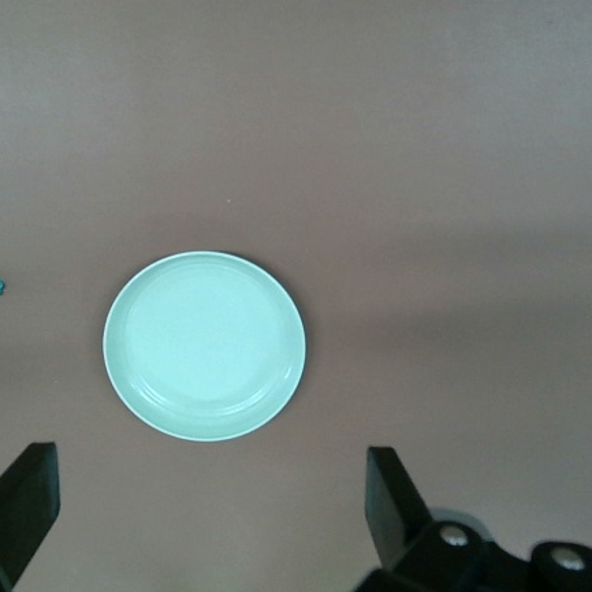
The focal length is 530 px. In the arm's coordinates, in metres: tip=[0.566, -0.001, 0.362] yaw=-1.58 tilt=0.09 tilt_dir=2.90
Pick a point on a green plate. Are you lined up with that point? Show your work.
Green plate: pixel (204, 345)
Going straight down, the gripper lands at: (244, 253)
Gap right in the picture: about -0.043 m
Gap up in the picture: about -0.094 m
Picture right, in the arm's axes = (cos(yaw), sin(yaw)) = (cos(-1.58), sin(-1.58)) = (-0.009, -1.000)
Picture up, in the arm's axes = (-sin(yaw), cos(yaw)) = (1.000, -0.009)
Move = gap right * picture right + gap up * picture up = -0.043 * (-0.009, -1.000) + (-0.094) * (1.000, -0.009) = (-0.094, 0.044) m
Target = tip + move = (0.566, -0.001) + (-0.094, 0.044) = (0.472, 0.043) m
Distance to move = sqrt((-0.094)^2 + 0.044^2) = 0.104 m
Lined up (within 0.02 m)? 0.104 >= 0.02, so no
